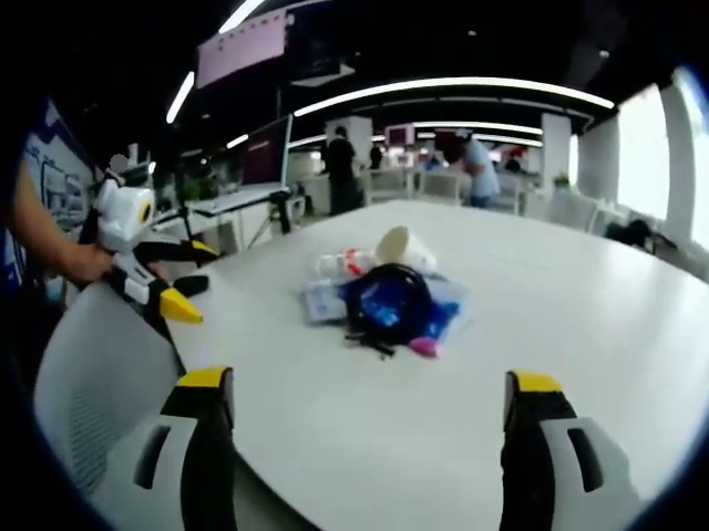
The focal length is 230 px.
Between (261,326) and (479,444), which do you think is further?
(261,326)

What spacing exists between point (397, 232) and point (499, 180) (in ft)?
9.655

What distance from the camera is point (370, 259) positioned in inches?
14.81

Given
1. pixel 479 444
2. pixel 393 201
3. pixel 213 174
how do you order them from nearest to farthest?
pixel 479 444 < pixel 393 201 < pixel 213 174

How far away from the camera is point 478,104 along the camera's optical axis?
12.724 feet

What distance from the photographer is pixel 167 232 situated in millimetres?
1176

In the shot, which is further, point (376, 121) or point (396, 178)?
point (376, 121)

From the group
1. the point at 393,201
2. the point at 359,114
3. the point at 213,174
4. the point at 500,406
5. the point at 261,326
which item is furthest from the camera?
the point at 359,114

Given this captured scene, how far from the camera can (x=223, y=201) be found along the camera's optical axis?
630 millimetres

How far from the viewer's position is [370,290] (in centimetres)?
32.2

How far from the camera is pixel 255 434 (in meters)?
0.157

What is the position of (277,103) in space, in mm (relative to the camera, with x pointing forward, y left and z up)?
(661, 321, 613)

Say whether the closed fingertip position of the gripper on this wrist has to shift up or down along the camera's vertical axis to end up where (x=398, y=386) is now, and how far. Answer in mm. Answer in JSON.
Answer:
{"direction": "down", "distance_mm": 61}

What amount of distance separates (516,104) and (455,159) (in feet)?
10.613

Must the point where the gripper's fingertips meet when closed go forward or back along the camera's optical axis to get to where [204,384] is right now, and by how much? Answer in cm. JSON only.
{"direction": "back", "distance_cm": 5.3}

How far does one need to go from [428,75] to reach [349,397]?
4.359 meters

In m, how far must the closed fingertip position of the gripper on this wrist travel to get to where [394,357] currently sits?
0.131

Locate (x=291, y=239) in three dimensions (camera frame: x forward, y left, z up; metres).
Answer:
(0.675, 0.217, 0.090)

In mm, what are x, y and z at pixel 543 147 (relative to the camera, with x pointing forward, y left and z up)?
(3597, -4024, 2752)

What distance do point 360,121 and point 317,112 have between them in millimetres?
1079

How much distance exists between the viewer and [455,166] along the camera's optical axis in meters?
2.336

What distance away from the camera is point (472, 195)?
7.725ft

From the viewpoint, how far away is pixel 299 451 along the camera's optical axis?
0.147 meters

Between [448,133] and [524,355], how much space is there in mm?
3433

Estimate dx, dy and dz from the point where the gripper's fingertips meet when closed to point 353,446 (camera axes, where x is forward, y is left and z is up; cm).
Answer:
(2.7, 2.0, -9.2)

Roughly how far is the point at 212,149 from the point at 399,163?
14.453 ft

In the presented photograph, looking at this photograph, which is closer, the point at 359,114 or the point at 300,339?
the point at 300,339
